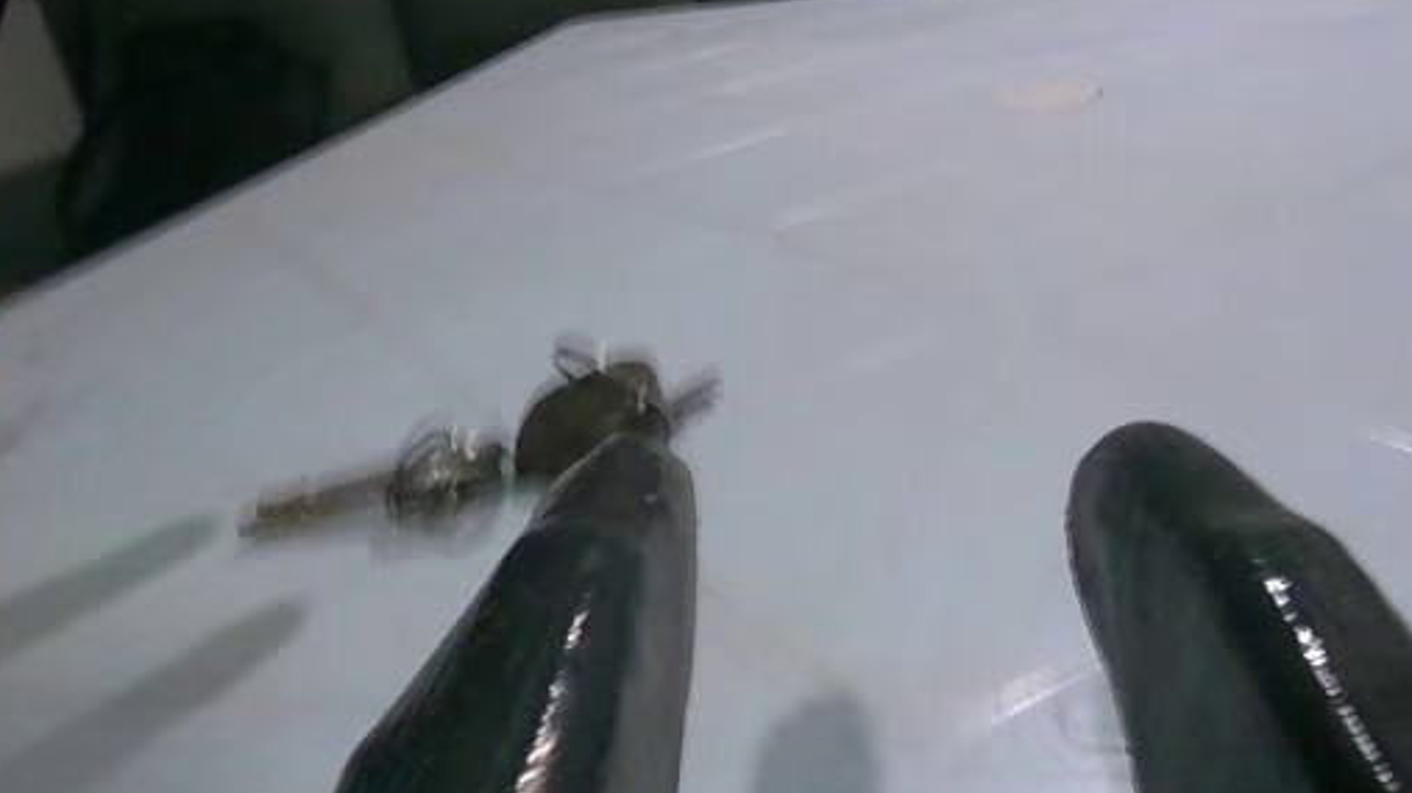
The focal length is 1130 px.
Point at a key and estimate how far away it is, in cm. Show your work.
Pixel: (452, 466)
Edge pixels: (281, 536), (506, 446)
Span in pixels = √((506 - 281)² + (536 - 446)²) = 242 px
Actual span ≈ 5.1 cm
Depth = focal length × actual span / span in pixels = 1130 × 5.1 / 242 = 23.8 cm
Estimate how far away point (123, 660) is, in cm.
20.8
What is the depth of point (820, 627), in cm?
18.6
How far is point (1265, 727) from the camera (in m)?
0.066
